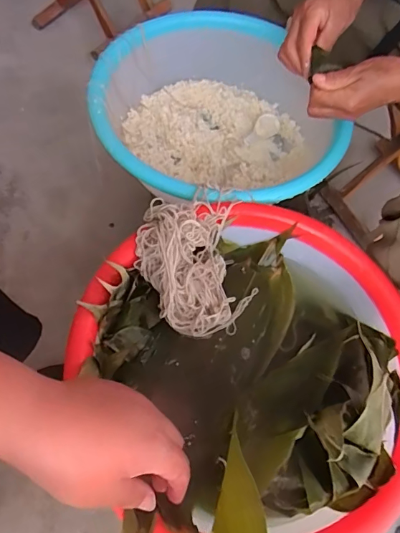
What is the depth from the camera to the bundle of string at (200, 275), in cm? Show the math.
Edge pixels: (196, 202), (195, 338)
True size across the line of sight ~ 15.3 cm
Size in pixels = sqrt((196 - 195)**2 + (338 - 202)**2) = 136 px
Focal length ~ 430 px
Distance = focal length * true size / size in pixels = 430 * 15.3 / 136 = 48.4 cm
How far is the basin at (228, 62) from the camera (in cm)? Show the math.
Edge pixels: (90, 123), (353, 124)
True size across the line of sight ~ 38.8 cm
Size in pixels = sqrt((353 - 90)**2 + (124 - 123)**2) = 263 px
Distance = focal length * true size / size in pixels = 430 * 38.8 / 263 = 63.4 cm
